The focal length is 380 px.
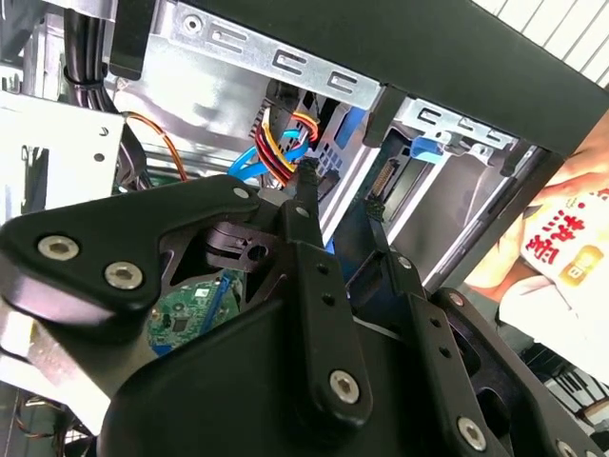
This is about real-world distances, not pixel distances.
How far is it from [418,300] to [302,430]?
0.173 ft

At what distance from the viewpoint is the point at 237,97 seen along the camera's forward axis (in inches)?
11.79

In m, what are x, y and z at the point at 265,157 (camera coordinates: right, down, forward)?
(-0.017, -0.031, 0.169)

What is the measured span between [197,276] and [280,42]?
3.07 inches

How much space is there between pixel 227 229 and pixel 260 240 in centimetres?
1.0

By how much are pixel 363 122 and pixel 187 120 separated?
16.0 centimetres

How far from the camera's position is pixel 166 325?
16.38 inches

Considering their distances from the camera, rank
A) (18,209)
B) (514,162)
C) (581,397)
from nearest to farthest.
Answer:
(18,209)
(514,162)
(581,397)

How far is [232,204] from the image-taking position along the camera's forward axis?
4.03 inches

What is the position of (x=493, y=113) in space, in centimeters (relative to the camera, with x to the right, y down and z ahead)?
(8.6, -5.1, 16.9)

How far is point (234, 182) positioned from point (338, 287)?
47 mm

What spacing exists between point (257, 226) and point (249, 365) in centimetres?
4.7

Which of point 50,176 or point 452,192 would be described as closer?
point 50,176

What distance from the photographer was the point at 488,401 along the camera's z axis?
3.82 inches

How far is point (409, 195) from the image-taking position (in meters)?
0.215

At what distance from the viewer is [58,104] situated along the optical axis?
0.118 meters

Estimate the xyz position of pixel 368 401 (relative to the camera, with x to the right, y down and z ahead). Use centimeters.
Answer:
(1.1, 2.9, 6.3)

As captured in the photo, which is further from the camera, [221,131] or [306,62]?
[221,131]

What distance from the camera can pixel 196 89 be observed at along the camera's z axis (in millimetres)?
285

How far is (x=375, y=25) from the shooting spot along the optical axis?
0.127 meters

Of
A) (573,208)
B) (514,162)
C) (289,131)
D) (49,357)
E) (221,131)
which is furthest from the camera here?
(573,208)

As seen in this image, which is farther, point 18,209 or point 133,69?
point 18,209

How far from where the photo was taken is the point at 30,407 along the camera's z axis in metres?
0.340
